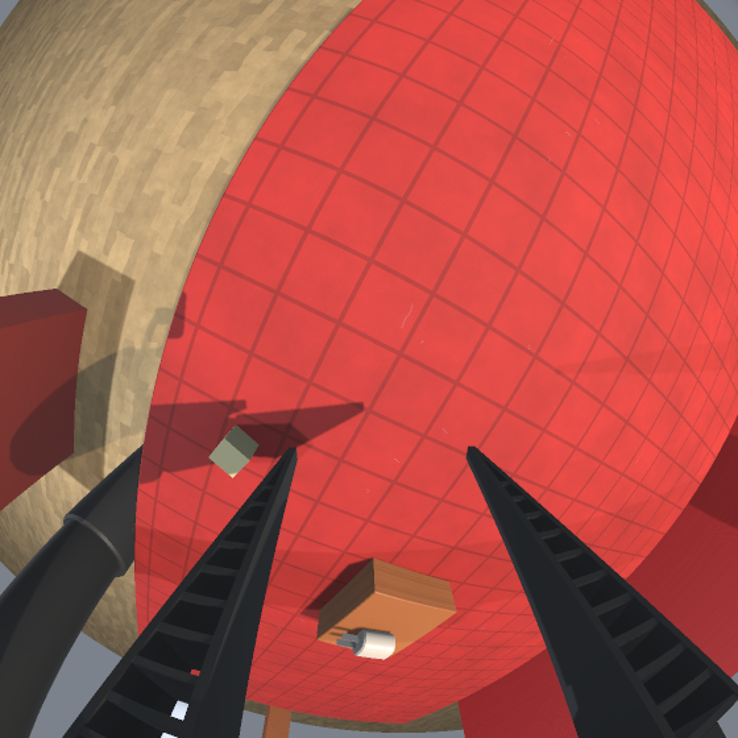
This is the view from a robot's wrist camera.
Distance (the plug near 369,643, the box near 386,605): 4.2 cm.
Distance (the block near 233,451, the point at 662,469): 38.8 cm.
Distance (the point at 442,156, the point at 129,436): 148.8 cm.
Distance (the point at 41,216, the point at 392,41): 174.6 cm.
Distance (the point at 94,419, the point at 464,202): 162.4 cm.
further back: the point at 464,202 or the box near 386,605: The box near 386,605.
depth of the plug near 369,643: 19.5 cm.
